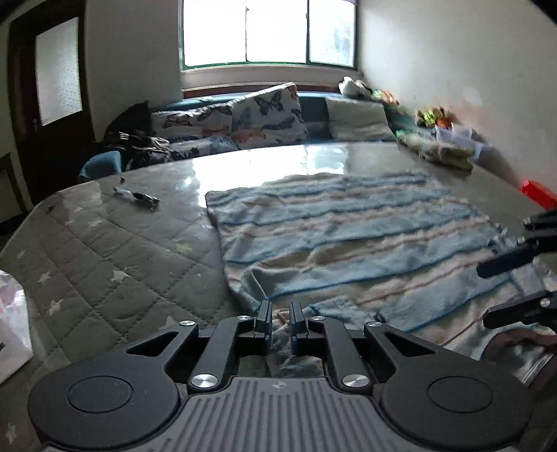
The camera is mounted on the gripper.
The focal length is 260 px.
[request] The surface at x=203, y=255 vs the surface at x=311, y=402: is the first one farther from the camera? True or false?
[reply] true
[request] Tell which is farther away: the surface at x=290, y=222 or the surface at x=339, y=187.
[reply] the surface at x=339, y=187
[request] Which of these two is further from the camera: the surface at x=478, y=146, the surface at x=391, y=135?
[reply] the surface at x=391, y=135
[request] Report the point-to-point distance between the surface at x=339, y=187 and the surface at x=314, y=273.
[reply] 221 millimeters
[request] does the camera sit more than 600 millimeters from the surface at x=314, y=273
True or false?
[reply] false
